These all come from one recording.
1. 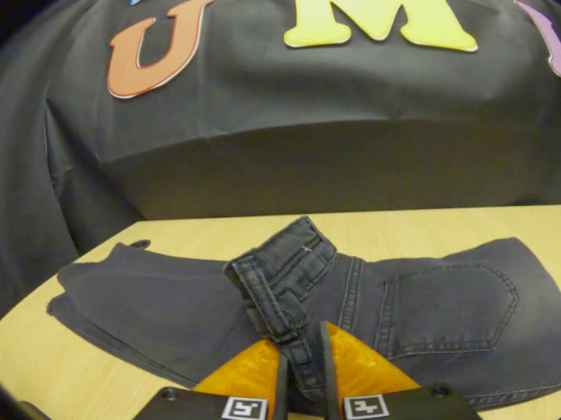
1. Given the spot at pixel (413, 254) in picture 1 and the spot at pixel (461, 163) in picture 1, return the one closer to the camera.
The spot at pixel (413, 254) in picture 1.
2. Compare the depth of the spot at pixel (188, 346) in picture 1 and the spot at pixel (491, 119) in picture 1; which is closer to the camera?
The spot at pixel (188, 346) in picture 1.
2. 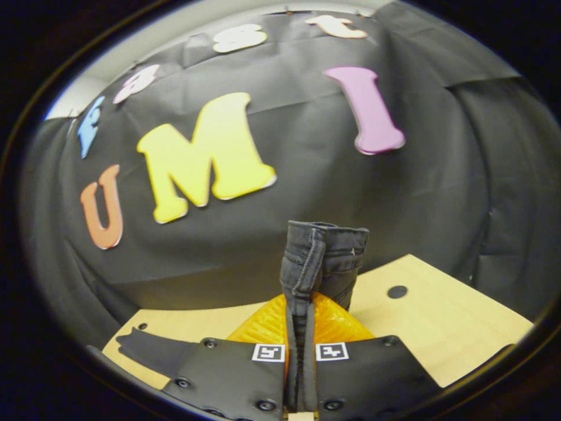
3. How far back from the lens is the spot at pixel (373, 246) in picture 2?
About 473 mm.
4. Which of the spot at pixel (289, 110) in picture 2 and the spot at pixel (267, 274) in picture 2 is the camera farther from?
The spot at pixel (267, 274) in picture 2.
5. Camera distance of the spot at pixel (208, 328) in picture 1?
About 178 mm.
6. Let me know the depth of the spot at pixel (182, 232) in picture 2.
About 448 mm.
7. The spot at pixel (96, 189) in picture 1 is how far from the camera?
About 487 mm.
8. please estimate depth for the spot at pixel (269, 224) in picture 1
About 467 mm.
